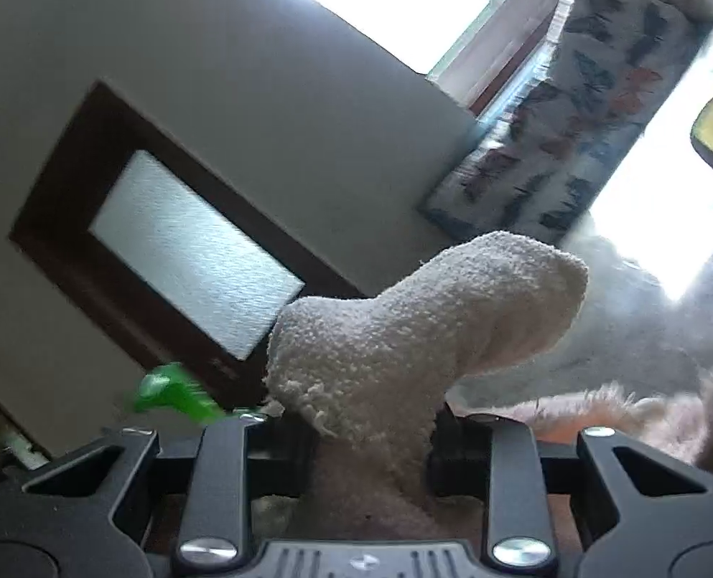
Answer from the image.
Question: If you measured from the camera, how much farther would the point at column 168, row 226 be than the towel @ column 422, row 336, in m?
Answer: 2.08 m

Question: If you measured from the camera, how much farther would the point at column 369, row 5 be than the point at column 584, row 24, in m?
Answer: 0.92 m

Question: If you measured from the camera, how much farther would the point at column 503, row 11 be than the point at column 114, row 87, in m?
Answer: 0.35 m

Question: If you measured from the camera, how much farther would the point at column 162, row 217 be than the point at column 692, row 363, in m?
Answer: 2.00 m

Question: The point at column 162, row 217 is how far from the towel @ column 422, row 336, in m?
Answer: 2.27 m

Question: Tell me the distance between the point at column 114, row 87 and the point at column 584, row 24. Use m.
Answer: 1.73 m

